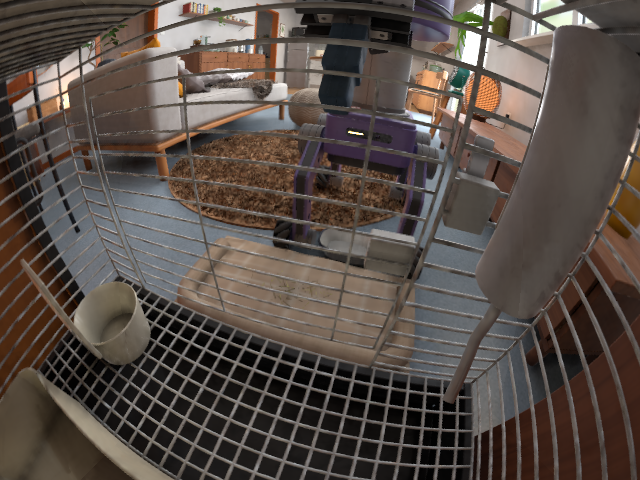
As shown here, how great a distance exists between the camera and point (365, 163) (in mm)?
173

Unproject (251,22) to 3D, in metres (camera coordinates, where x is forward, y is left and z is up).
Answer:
(3.692, 1.347, 4.279)

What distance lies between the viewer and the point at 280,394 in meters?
0.370

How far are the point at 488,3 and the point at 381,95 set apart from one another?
56.0 centimetres

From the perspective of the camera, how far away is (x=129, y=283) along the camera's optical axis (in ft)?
1.149

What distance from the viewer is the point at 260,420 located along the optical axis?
12.97 inches

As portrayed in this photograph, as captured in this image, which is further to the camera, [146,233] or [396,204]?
[396,204]

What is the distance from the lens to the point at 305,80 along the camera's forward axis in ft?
18.822

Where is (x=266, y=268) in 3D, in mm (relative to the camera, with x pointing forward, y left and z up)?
(615, 130, -69)

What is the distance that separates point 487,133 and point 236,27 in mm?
4660

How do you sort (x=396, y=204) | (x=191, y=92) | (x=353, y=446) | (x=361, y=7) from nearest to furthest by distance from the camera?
(x=361, y=7) → (x=353, y=446) → (x=396, y=204) → (x=191, y=92)

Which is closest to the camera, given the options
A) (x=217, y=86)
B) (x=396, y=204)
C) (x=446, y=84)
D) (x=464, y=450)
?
(x=464, y=450)

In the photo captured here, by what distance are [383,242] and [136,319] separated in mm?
291

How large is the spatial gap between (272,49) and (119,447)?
270.71 inches

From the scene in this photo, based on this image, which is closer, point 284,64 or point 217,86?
point 217,86

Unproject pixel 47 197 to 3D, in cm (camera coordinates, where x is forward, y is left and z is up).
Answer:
(95.0, 170.3, 26.6)

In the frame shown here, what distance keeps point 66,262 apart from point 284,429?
91.3cm

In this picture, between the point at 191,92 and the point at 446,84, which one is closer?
the point at 191,92

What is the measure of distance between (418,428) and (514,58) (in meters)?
2.554

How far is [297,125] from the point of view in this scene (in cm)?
213.6

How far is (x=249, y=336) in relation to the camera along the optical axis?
310mm

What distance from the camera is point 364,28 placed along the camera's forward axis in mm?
148

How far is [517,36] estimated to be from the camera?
121.0 centimetres
